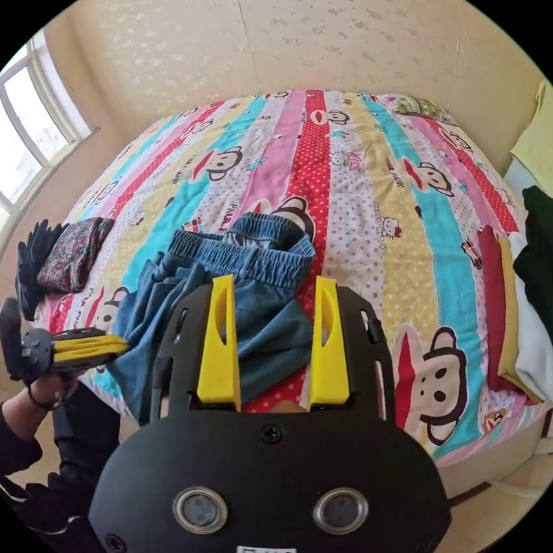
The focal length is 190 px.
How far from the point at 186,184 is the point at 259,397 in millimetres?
566

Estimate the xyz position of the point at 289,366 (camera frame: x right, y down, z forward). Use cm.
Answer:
(1.8, 11.6, 23.5)

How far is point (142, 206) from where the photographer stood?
47.9 centimetres

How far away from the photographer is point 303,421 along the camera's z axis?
4.6 centimetres

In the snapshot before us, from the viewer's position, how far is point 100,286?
367 mm

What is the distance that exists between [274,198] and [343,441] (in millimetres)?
445

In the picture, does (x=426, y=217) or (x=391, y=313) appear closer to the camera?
(x=391, y=313)

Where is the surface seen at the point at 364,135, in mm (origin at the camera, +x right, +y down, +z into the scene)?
(315, -504, 544)

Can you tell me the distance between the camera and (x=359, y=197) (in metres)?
0.39

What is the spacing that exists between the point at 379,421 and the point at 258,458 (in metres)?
0.04

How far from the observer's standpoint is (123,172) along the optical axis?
70.2cm

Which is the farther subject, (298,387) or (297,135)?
(297,135)

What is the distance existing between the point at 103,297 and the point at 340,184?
627mm

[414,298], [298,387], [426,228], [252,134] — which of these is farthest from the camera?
[252,134]

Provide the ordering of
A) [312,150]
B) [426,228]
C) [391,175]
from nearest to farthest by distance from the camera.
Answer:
[426,228] → [391,175] → [312,150]

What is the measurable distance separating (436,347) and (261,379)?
0.906 feet

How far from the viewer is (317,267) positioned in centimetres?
31.8

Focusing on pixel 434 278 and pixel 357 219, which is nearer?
pixel 434 278

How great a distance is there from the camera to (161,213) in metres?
0.45

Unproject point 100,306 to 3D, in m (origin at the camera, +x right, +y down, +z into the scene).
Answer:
(-0.416, 0.065, 0.339)

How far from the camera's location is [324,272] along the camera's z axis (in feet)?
1.02

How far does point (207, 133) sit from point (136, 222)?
1.727 ft

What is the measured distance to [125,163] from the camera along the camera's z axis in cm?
76.3
